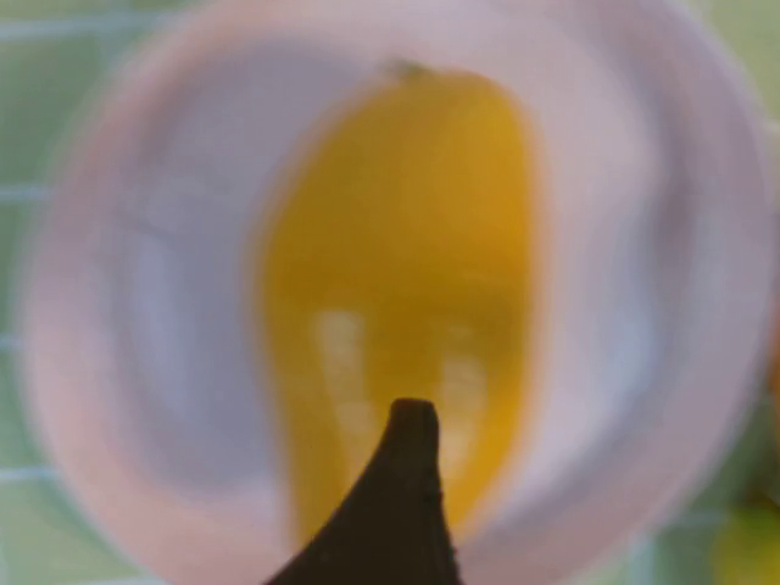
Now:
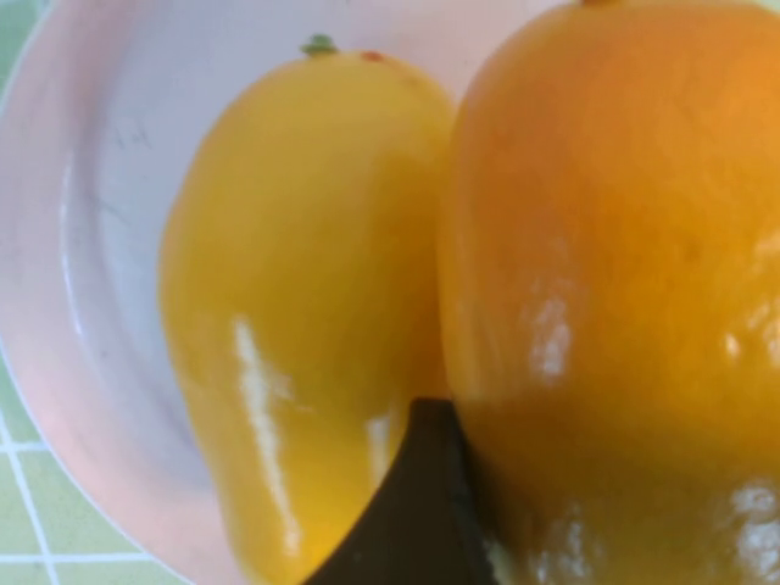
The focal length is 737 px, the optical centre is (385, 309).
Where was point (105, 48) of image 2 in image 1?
[136, 66]
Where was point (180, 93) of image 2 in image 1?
[204, 114]
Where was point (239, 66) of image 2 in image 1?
[264, 93]
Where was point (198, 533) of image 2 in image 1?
[188, 548]
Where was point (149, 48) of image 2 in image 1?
[178, 70]
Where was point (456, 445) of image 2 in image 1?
on the gripper
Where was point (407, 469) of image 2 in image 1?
on the gripper
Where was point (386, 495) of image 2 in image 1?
on the gripper
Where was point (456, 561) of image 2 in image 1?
on the gripper
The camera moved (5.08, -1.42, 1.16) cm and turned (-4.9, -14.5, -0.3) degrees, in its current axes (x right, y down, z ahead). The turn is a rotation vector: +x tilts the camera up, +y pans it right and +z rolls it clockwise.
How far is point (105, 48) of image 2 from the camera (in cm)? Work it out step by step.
Same point in image 1: (136, 66)
Lens distortion: small
Without the rotation = (136, 66) rotated by (4.9, 14.5, 0.3) degrees = (328, 7)
Parallax in x = 328 - 105 = 223 px
Pixels from centre = 328 - 385 = -57 px
Depth = (focal length * move right - pixels from centre * move ahead) / parallax = (737 * 5.08 - (-57) * 1.16) / 223 = (3743.96 - (-66.12)) / 223 = 3810.08 / 223 = 17.1 cm
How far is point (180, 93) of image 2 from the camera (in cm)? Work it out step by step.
Same point in image 1: (204, 114)
Lens distortion: small
Without the rotation = (204, 114) rotated by (4.9, 14.5, 0.3) degrees = (393, 51)
Parallax in x = 393 - 180 = 213 px
Pixels from centre = 393 - 385 = 8 px
Depth = (focal length * move right - pixels from centre * move ahead) / parallax = (737 * 5.08 - 8 * 1.16) / 213 = (3743.96 - 9.28) / 213 = 3734.68 / 213 = 17.5 cm
